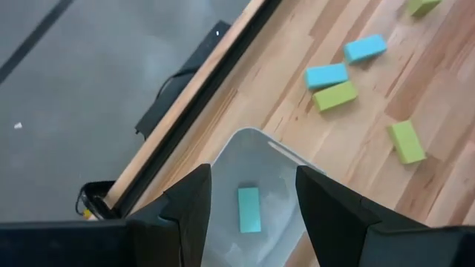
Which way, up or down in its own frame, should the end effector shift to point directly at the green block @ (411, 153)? Down
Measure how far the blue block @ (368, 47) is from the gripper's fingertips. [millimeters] Roughly 367 mm
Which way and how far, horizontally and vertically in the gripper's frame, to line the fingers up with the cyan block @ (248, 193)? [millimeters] 2 mm right and 140 mm down
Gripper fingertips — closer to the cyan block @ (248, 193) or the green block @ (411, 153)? The cyan block
